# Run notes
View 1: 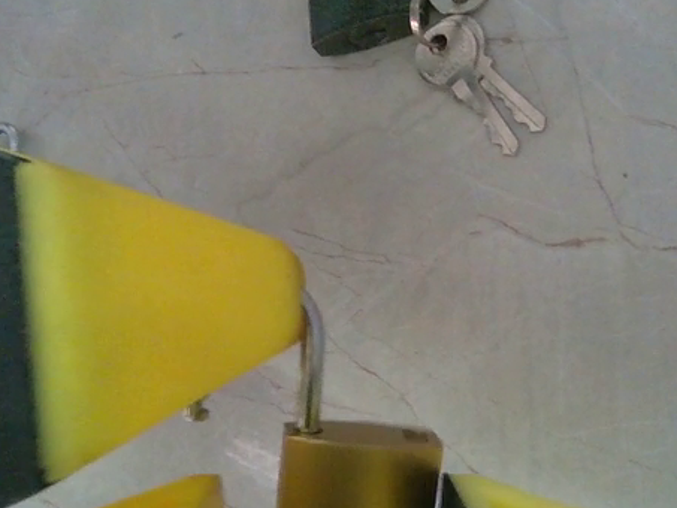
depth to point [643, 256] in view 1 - 13.2 cm
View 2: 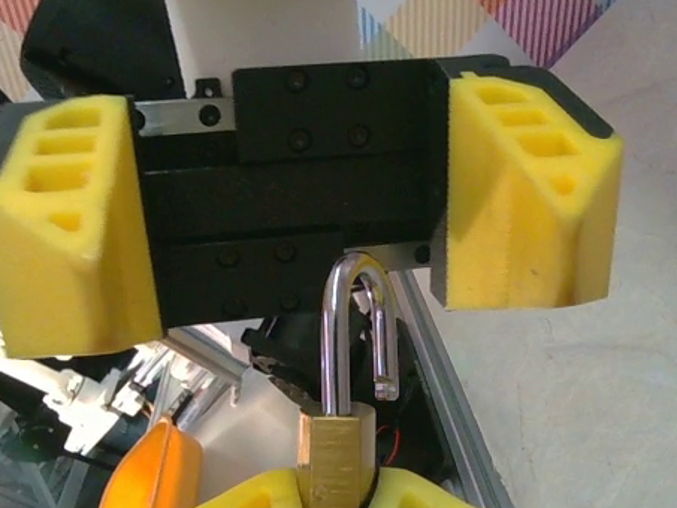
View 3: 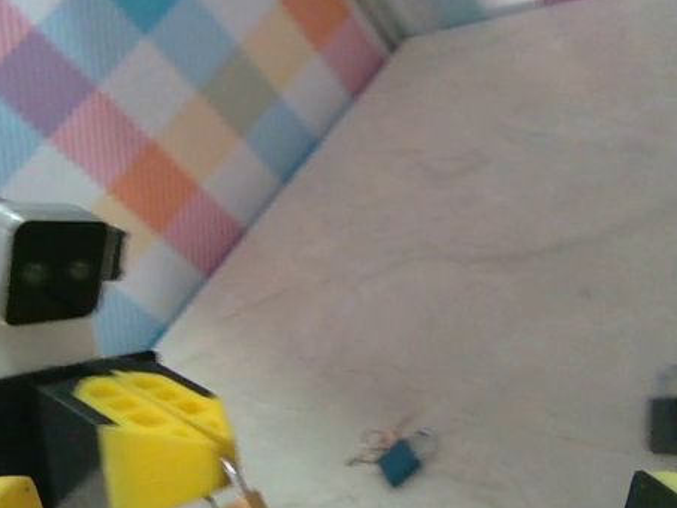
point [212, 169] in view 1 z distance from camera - 18.7 cm
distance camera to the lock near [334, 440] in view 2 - 7.7 cm
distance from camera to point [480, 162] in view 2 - 12.4 cm
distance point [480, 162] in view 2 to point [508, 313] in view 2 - 36.5 cm
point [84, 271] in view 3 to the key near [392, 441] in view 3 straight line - 25.9 cm
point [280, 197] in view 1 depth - 17.5 cm
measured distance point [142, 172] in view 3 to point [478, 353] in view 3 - 51.1 cm
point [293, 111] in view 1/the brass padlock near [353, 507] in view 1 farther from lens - point [293, 111] in view 1
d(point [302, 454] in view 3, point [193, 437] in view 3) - 28.6 cm
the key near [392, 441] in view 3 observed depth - 40.6 cm
